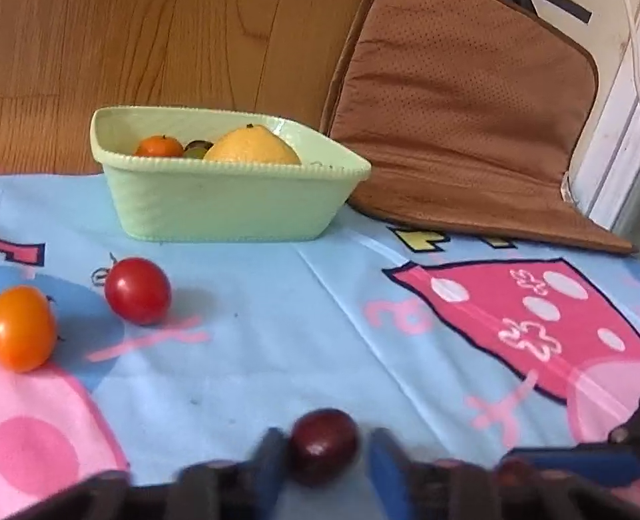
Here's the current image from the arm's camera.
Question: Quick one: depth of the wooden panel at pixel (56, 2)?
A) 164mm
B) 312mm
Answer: B)

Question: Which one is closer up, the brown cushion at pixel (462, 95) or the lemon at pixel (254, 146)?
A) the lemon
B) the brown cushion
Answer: A)

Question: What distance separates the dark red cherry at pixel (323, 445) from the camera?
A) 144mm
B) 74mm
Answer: A)

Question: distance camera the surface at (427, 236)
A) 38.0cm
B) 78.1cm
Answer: A)

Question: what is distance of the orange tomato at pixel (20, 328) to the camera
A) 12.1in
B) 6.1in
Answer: B)

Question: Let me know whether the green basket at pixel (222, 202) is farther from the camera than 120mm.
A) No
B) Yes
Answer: B)

